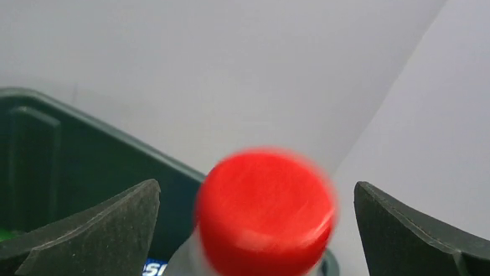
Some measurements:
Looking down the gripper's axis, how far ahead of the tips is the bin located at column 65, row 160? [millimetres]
100 millimetres
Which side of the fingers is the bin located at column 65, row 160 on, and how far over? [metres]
left by 0.180 metres
